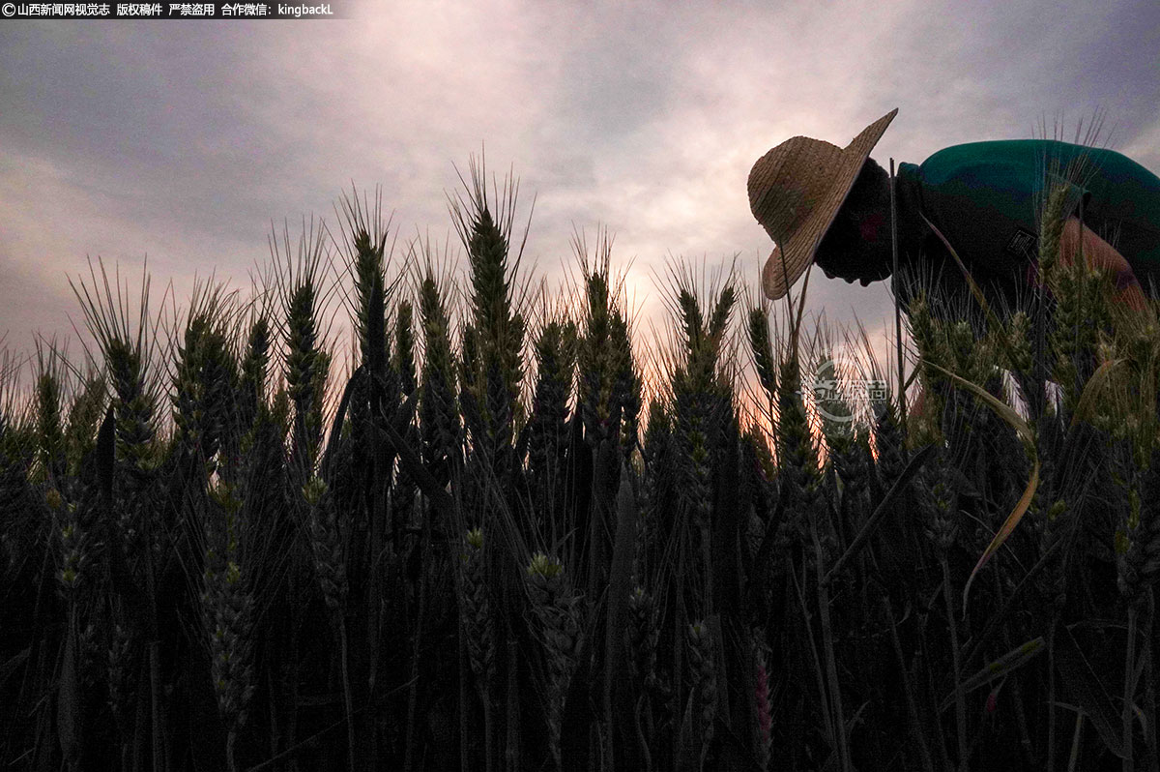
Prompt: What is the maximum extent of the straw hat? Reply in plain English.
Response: Maybe 0.34 meters.

